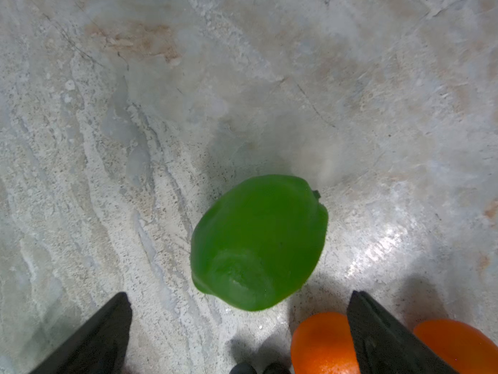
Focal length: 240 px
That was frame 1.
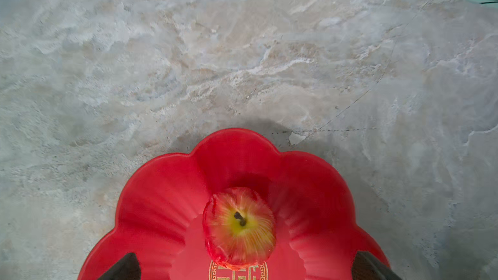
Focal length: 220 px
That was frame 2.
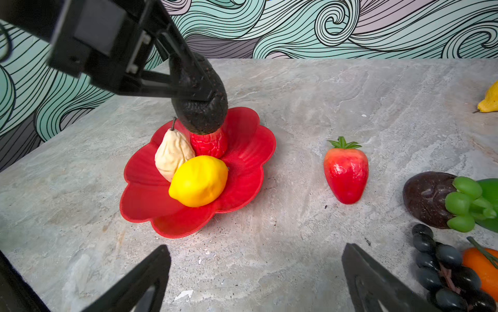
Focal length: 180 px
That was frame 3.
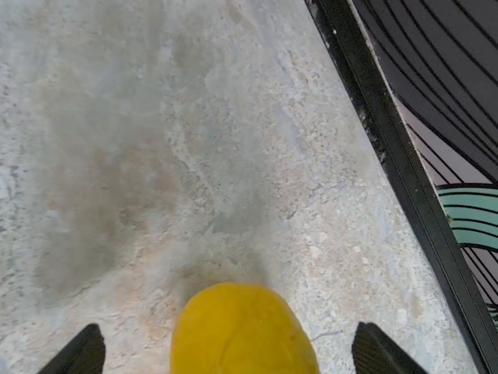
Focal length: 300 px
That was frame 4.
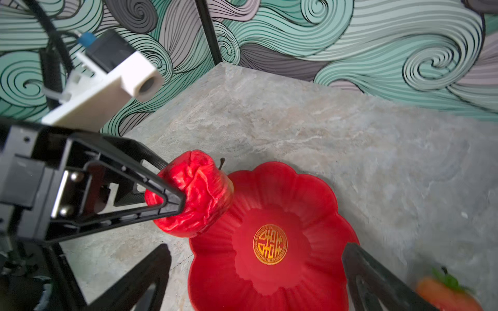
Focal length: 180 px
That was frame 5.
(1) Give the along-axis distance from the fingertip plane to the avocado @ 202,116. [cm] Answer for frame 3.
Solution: 11.4 centimetres
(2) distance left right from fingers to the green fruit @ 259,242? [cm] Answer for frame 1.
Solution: 0.9 centimetres to the right
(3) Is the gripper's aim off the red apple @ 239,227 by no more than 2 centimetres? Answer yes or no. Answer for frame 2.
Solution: no
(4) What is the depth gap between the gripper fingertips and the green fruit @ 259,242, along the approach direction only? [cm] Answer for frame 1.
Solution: 0.8 centimetres
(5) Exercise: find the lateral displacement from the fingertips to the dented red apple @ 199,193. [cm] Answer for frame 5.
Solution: 4.6 centimetres to the left
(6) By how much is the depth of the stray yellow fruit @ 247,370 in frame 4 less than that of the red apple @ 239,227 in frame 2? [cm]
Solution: 9.0 centimetres
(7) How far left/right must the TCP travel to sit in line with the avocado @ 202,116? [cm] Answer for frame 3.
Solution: 5.2 centimetres to the left
